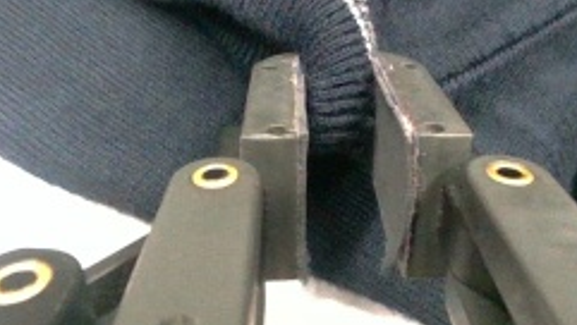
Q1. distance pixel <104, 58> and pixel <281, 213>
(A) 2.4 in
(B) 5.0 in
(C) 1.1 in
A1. A

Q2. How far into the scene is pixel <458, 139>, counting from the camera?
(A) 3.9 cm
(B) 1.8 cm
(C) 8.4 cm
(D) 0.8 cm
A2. C

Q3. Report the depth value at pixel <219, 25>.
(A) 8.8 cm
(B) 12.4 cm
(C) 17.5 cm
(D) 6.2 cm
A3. B

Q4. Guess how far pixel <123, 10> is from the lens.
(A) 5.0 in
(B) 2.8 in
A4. A

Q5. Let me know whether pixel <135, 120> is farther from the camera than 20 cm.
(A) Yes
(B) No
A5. B

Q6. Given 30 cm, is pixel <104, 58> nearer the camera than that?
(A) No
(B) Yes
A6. B

